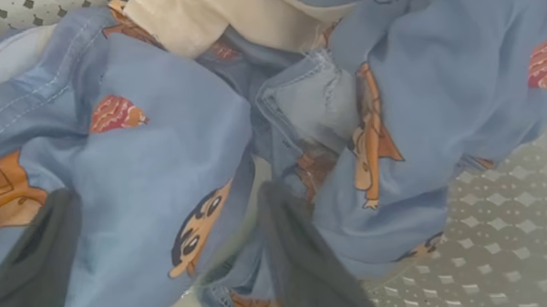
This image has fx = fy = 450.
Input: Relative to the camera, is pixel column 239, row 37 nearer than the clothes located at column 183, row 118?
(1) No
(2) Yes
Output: 1
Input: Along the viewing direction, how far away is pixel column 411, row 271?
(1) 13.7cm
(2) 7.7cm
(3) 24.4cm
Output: 3
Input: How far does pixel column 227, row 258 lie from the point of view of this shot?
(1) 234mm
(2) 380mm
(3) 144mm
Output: 1
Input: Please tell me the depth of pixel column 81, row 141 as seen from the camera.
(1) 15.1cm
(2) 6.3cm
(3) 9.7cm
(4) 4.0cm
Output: 1
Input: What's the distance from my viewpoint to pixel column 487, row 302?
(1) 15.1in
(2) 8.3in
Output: 2
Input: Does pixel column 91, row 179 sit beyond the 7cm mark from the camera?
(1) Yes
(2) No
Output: 1
